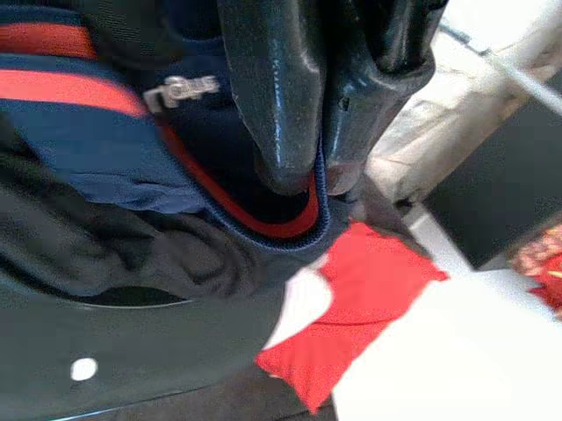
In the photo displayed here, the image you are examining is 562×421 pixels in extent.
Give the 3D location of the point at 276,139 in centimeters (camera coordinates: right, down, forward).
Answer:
(-0.1, -1.4, 6.5)

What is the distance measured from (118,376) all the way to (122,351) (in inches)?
1.00

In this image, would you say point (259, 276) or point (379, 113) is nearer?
point (379, 113)

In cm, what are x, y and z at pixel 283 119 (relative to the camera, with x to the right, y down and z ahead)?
(0.1, -1.6, 6.1)

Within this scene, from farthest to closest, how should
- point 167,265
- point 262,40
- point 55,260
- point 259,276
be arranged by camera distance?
point 259,276, point 167,265, point 55,260, point 262,40

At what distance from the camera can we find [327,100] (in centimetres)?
6.3

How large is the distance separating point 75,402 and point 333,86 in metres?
0.366

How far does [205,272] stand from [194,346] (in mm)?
118

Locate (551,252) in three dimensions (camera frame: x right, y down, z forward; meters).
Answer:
(0.790, 0.112, 1.006)

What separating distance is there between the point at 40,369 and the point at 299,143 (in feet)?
1.081

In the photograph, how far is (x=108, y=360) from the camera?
31.7cm

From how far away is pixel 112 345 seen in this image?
31.6 cm

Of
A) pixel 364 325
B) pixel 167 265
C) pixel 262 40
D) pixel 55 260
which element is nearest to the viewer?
pixel 262 40

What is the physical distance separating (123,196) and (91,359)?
20.3 cm

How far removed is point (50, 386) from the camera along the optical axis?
0.293m

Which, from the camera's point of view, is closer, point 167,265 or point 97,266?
point 97,266

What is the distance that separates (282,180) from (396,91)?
0.097ft

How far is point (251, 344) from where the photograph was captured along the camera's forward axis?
1.414ft

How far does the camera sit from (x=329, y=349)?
879mm

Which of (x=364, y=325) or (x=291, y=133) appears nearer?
(x=291, y=133)

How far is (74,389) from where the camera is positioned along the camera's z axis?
0.304 meters

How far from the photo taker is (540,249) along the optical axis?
3.352ft

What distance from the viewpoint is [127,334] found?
12.69 inches
